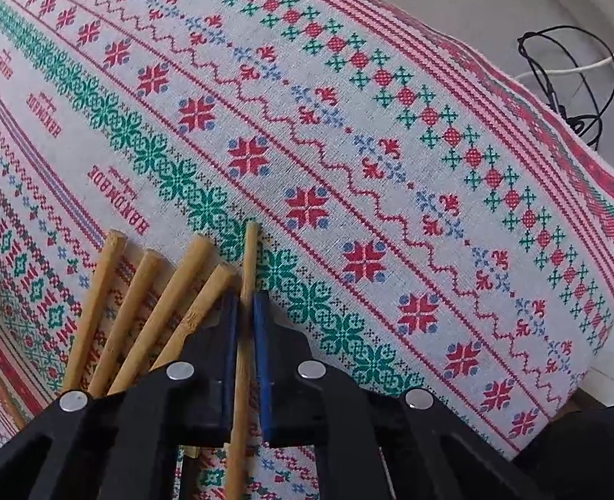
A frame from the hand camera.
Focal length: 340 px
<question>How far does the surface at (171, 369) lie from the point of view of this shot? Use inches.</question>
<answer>3.1 inches</answer>
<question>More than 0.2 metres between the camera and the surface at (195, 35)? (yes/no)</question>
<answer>no</answer>
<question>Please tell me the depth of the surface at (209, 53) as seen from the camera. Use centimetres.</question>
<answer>12.0 centimetres</answer>
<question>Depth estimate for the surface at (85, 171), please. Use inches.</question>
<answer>5.0 inches</answer>
